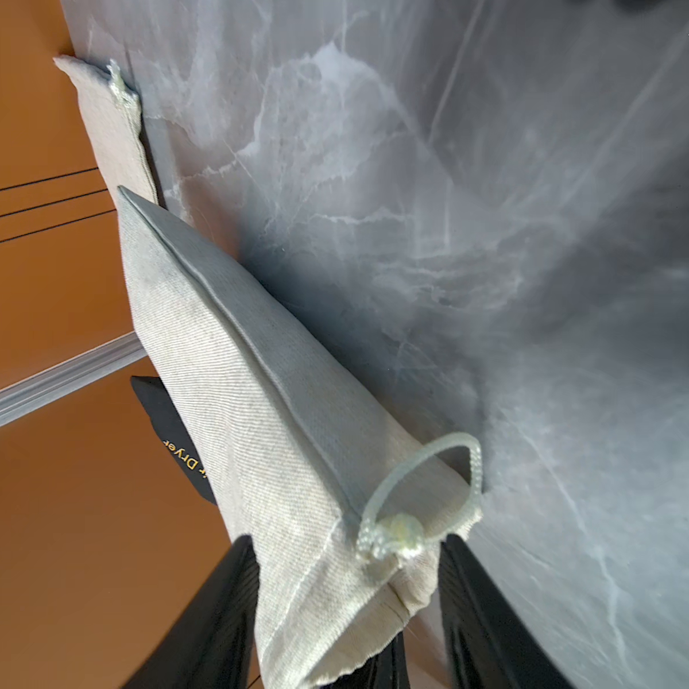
Operator: To bring the white drawstring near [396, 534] horizontally closer to the black pouch, is moving it rightward in the image the wrong way?
Robot: yes
Operator: To keep a tool well away from the white drawstring, on which side of the black pouch should it wait, right or left in the image?
Robot: left
